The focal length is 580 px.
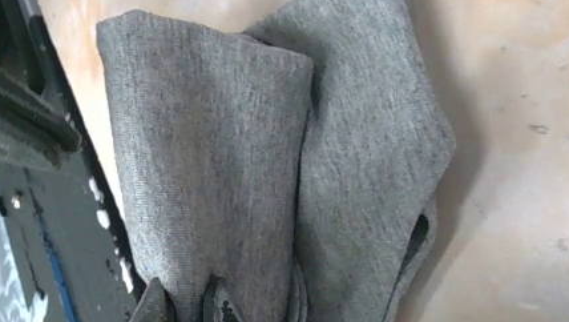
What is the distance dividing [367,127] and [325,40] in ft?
0.087

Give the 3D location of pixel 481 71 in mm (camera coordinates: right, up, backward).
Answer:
(40, 18, -127)

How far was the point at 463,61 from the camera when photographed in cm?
13.0

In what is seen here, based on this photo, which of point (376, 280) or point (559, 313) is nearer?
point (559, 313)

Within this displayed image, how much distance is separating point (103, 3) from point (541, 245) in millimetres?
214

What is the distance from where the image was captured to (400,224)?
134 mm

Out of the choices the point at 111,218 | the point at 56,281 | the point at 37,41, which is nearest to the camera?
the point at 111,218

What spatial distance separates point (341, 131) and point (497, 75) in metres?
0.038

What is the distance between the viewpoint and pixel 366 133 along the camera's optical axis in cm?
14.2

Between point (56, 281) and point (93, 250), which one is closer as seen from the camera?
point (93, 250)

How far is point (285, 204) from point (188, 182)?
2.8 centimetres

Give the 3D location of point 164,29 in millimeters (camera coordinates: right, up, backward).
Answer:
(-30, 32, -141)

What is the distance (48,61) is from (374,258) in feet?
0.780

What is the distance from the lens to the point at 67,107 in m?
0.291

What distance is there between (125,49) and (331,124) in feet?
0.177

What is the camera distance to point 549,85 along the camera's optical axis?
117 mm

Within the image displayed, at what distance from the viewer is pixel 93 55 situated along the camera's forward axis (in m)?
0.268

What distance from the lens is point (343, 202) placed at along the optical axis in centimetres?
14.5

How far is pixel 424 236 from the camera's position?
132 mm

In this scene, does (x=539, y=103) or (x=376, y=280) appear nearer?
(x=539, y=103)

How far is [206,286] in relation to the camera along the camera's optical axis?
0.131m

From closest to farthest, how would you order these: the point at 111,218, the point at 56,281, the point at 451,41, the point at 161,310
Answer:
the point at 161,310 → the point at 451,41 → the point at 111,218 → the point at 56,281

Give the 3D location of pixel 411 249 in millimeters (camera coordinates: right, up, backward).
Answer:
(28, -20, -134)
